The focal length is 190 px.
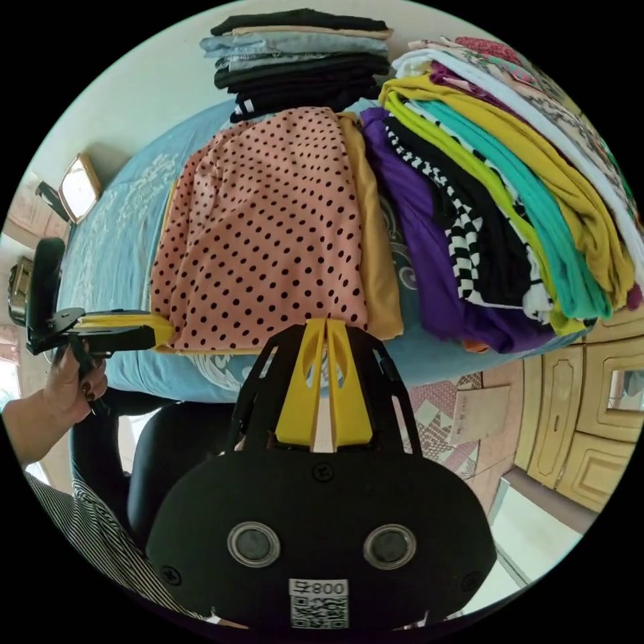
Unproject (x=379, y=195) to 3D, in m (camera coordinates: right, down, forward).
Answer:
(0.072, -0.174, 0.207)

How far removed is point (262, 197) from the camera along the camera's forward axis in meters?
0.20

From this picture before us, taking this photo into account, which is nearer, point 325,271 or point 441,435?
point 325,271

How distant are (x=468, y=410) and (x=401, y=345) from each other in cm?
108.0

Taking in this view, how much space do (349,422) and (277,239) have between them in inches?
7.64

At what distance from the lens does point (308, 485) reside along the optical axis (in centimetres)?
4.1

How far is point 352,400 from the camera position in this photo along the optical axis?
0.239 ft

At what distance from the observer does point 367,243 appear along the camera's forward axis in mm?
179

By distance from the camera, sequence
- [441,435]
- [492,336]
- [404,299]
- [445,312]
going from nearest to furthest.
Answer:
[492,336], [445,312], [404,299], [441,435]

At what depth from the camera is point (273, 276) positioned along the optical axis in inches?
7.36

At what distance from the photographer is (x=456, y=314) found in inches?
6.00

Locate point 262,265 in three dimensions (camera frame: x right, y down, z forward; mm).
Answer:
(-67, -66, 189)

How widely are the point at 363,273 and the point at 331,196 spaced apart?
3.74 inches

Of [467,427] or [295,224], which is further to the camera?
[467,427]

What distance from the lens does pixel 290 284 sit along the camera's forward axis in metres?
0.19

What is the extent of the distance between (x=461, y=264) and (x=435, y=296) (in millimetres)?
44

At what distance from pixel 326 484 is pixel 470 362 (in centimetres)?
26.8

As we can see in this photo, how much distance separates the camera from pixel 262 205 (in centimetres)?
20.0

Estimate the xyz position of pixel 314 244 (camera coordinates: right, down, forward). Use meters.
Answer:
(-0.012, -0.087, 0.188)

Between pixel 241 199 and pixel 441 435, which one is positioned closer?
pixel 241 199

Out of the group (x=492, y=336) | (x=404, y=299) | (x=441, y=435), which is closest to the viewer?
(x=492, y=336)

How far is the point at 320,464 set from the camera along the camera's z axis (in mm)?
47

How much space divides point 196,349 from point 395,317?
222mm
